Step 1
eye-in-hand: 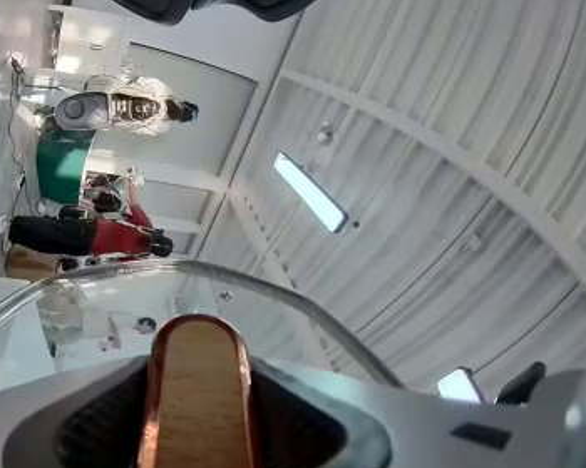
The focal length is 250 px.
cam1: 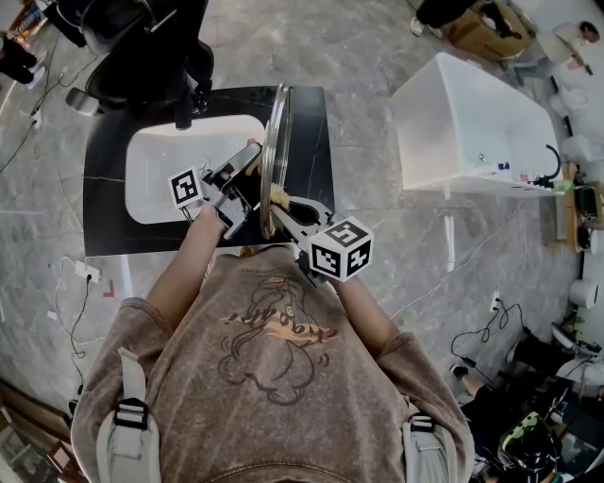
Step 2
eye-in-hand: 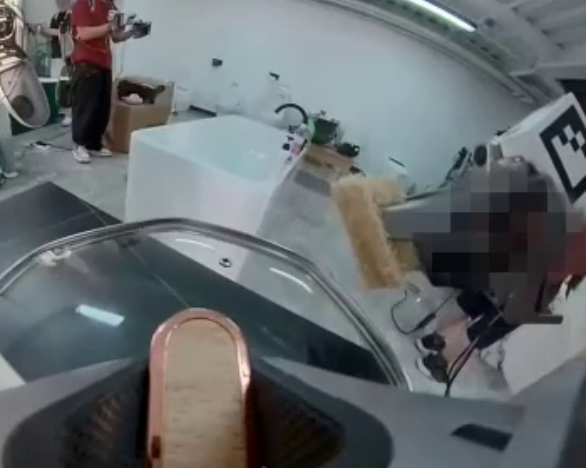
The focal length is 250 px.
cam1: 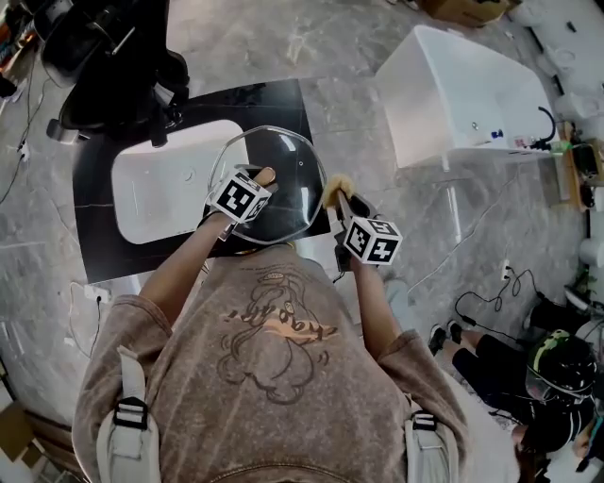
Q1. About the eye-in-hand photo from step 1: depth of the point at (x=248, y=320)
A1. It's 3.33 metres away.

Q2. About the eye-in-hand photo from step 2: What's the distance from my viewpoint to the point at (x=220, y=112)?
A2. Somewhere near 4.18 metres.

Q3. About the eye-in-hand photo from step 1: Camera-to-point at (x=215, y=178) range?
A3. 3.75 metres, roughly.

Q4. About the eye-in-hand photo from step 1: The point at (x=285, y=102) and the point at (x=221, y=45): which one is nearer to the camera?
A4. Should be the point at (x=221, y=45).

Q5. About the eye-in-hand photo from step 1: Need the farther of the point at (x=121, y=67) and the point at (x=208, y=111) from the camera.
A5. The point at (x=208, y=111) is deeper.

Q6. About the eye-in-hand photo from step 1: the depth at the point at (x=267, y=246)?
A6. The point at (x=267, y=246) sits about 3.11 metres away.

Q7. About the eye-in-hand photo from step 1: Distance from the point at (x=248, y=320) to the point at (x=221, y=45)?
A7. The distance is about 3.54 metres.

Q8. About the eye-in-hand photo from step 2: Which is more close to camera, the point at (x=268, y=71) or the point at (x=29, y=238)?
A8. It looks like the point at (x=29, y=238) is nearer.

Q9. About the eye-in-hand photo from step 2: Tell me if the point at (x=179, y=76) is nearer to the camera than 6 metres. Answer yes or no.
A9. Yes.

